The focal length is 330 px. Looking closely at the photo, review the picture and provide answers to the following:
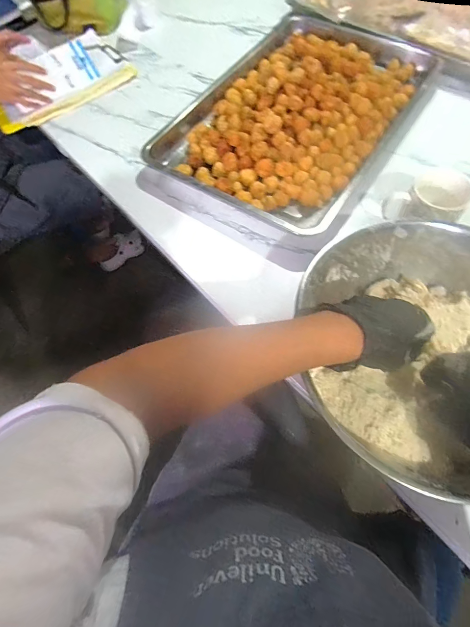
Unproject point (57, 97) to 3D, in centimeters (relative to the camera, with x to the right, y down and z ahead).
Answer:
(-42.5, -51.8, 78.3)

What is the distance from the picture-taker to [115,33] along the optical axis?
3.013 ft

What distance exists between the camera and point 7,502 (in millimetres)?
152

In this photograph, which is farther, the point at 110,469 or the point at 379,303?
the point at 379,303

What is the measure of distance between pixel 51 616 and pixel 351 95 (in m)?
0.824

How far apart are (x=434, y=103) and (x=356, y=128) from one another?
0.213 metres

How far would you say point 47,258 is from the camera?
1.184 metres

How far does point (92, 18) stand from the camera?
2.958 ft

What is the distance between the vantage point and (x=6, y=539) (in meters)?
0.140

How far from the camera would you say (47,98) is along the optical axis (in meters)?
0.778

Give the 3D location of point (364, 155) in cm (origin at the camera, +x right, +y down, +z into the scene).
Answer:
(24.4, -29.7, 61.5)

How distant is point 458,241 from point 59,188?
1.075m

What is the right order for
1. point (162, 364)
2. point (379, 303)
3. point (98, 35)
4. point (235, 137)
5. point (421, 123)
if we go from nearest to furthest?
1. point (162, 364)
2. point (379, 303)
3. point (235, 137)
4. point (421, 123)
5. point (98, 35)

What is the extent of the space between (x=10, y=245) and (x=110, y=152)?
551 mm

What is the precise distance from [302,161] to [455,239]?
310mm

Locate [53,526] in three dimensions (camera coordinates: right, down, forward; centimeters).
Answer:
(-8.6, 10.0, 15.5)

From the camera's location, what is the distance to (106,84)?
0.800m

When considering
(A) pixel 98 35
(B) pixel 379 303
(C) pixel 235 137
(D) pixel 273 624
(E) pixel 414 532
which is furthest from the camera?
(A) pixel 98 35

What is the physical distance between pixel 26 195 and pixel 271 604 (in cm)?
111.7

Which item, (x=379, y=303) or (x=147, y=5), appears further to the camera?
(x=147, y=5)

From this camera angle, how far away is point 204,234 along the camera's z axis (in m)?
0.593

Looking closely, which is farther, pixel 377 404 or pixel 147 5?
pixel 147 5

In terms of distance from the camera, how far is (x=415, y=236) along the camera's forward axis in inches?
17.23
